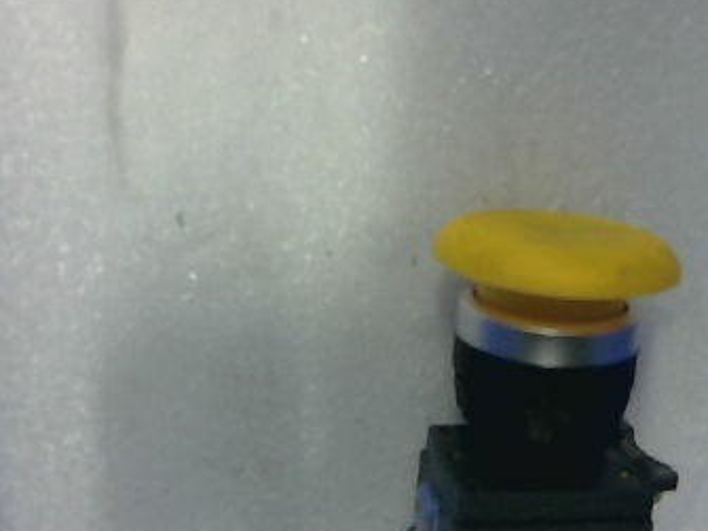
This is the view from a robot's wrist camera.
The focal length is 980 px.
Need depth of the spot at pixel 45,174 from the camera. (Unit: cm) 16.6 centimetres or so.
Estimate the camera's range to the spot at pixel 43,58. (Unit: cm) It's roughly 16.3 centimetres from the lens.
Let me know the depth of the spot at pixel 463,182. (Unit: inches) It's roughly 6.7 inches from the lens.
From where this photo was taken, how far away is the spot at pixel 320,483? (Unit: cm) Approximately 17.7 centimetres.
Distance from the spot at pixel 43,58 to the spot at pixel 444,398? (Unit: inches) It comes to 3.5 inches.
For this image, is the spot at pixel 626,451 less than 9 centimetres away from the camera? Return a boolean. False
